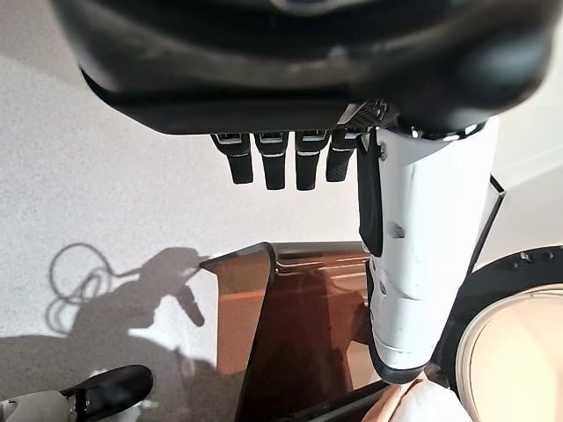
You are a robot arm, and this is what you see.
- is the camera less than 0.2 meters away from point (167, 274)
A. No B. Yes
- A
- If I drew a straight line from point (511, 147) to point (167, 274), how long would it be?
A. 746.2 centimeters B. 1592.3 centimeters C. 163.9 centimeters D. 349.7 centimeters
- C
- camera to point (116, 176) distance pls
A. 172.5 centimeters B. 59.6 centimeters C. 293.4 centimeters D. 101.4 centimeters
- B
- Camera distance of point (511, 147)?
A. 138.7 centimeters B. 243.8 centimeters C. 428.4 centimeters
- A
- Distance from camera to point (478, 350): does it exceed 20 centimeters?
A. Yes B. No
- A
